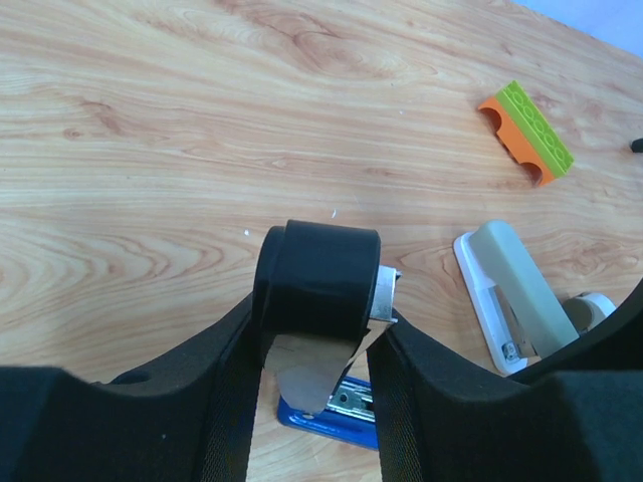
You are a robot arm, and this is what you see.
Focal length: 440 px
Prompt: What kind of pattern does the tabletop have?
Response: wood grain

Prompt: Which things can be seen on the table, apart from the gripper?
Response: staplers, toy bricks and a small roll

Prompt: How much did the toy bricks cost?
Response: The photo can't show what the toy bricks cost, so I can't tell.

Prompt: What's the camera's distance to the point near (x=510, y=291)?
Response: 0.291 metres

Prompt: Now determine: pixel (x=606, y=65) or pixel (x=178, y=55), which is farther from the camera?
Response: pixel (x=606, y=65)

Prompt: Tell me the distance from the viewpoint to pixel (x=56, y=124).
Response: 0.217 metres

